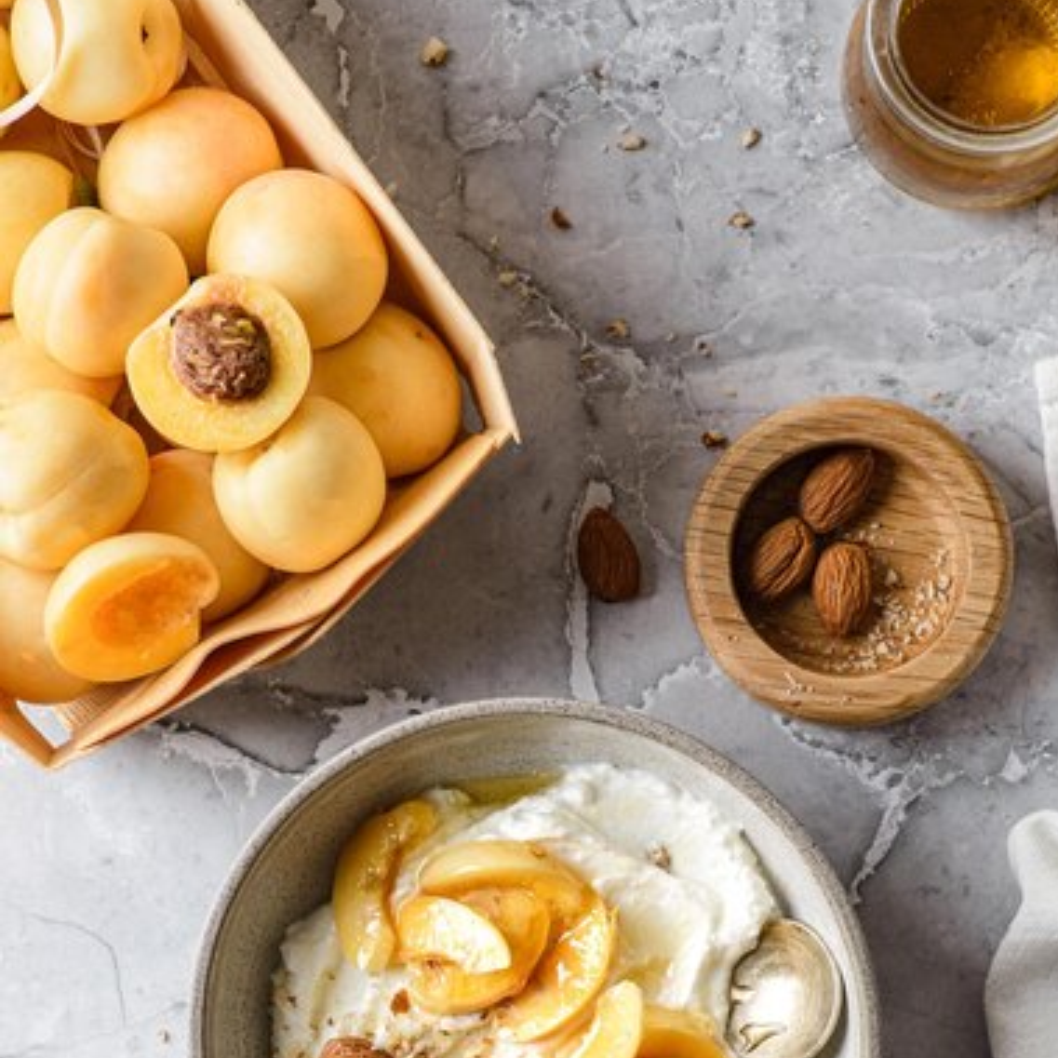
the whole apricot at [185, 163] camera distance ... 0.644 m.
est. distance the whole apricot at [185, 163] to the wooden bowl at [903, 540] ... 0.187 m.
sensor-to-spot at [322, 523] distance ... 0.635 m.
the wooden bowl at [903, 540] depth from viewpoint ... 0.681 m.
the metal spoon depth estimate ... 0.653 m.
